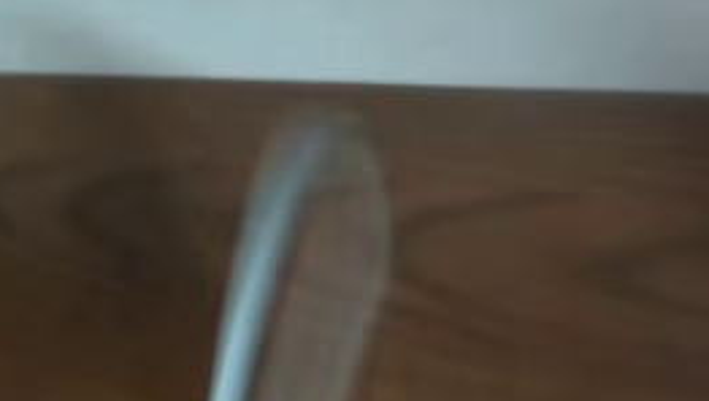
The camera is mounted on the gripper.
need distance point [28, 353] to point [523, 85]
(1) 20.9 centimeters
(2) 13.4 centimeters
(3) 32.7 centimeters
3
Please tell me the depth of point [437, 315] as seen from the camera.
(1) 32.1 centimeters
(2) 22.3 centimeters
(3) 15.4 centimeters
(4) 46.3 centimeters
4
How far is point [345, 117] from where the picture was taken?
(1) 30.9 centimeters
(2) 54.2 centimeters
2
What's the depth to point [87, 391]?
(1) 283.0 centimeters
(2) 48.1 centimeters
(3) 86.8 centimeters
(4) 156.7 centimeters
2
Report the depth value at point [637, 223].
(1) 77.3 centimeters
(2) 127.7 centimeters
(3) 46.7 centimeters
3
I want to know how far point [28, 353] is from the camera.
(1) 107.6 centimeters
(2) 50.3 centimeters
2
